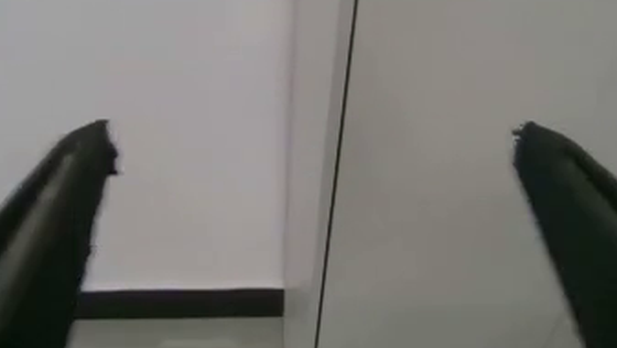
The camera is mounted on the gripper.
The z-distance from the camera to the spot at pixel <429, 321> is 529 mm.
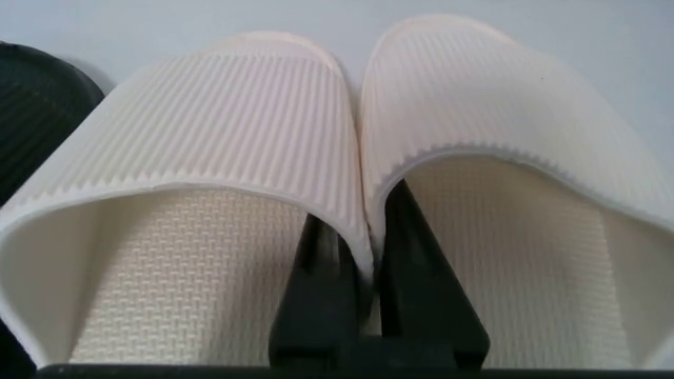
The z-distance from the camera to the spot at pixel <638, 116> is 205 mm.
